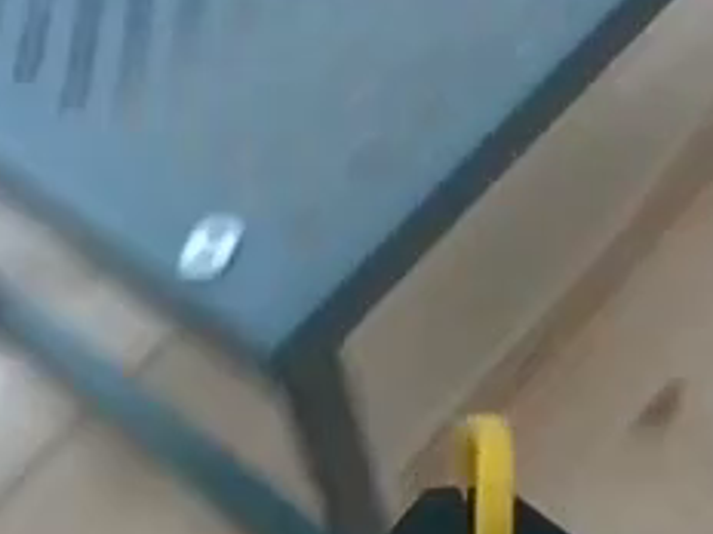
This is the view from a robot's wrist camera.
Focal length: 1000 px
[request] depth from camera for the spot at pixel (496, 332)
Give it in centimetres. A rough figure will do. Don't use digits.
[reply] Thirty-one centimetres.
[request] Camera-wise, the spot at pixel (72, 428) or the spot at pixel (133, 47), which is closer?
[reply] The spot at pixel (133, 47).
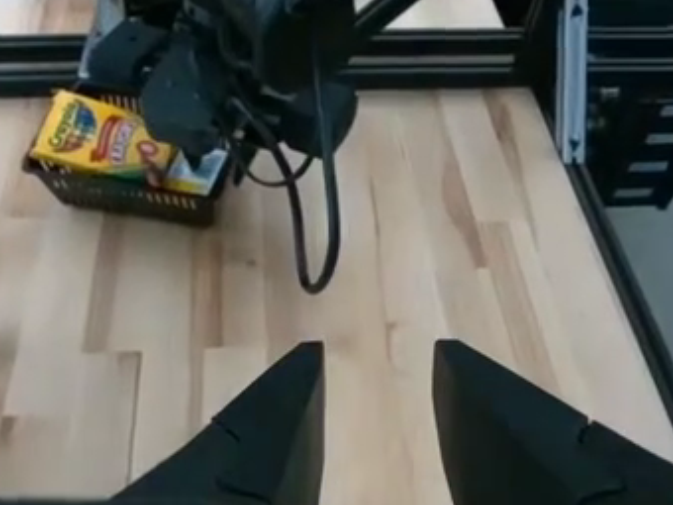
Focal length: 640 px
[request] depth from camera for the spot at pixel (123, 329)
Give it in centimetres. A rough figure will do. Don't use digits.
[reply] Forty-six centimetres.
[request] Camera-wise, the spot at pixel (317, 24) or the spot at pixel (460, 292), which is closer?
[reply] The spot at pixel (317, 24).
